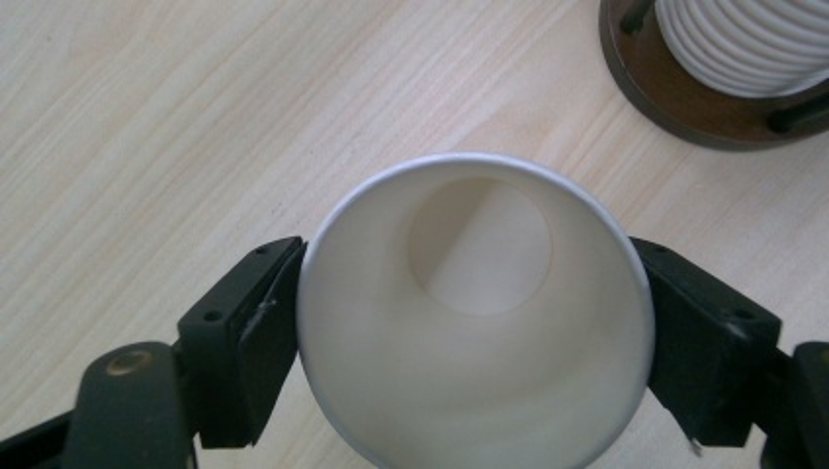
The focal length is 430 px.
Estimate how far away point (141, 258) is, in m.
0.181
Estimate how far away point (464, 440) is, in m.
0.087
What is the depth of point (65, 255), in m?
0.184
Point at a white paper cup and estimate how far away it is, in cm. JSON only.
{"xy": [476, 317], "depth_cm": 11.6}
